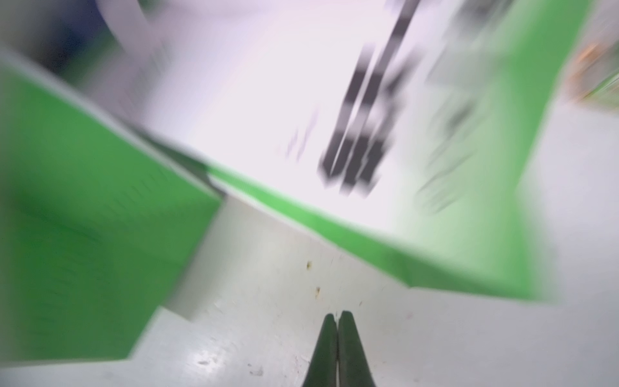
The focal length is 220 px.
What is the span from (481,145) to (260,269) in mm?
151

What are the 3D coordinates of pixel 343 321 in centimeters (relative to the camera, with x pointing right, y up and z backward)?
(0.9, -4.5, -8.6)

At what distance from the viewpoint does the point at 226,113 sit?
9.4 centimetres

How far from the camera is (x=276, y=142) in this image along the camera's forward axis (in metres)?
0.084

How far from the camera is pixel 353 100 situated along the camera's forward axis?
0.257 feet

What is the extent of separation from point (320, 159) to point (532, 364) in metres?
0.183

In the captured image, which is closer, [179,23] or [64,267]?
[64,267]

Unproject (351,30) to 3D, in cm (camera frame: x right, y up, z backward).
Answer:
(1.2, 6.3, -8.5)

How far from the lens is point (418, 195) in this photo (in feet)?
0.207

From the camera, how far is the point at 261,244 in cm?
16.8

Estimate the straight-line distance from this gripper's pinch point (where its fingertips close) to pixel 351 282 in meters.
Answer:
0.064

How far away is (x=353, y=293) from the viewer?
0.155m

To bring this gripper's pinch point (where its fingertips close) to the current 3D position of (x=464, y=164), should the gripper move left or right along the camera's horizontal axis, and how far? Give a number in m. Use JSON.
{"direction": "right", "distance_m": 0.036}

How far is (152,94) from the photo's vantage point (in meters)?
0.106

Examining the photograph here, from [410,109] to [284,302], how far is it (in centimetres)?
14.1

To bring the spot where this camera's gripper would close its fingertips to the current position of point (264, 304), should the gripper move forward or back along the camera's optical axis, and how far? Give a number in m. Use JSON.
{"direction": "forward", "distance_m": 0.063}

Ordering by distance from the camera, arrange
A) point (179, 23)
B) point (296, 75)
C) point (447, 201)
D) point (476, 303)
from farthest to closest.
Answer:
1. point (476, 303)
2. point (179, 23)
3. point (296, 75)
4. point (447, 201)

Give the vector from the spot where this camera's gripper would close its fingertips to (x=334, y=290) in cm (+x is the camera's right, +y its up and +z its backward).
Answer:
(0.5, -0.9, -6.2)

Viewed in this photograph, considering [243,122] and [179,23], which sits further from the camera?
[179,23]

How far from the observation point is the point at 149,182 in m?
0.107

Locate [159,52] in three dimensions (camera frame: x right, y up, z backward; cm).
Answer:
(-8.4, 7.1, -11.2)

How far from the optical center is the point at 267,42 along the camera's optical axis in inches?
3.79

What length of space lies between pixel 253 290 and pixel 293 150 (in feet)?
0.393

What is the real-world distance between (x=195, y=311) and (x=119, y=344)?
1.87 inches

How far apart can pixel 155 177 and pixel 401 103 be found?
0.118m

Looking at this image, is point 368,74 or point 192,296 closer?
point 368,74

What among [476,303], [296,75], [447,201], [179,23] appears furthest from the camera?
[476,303]
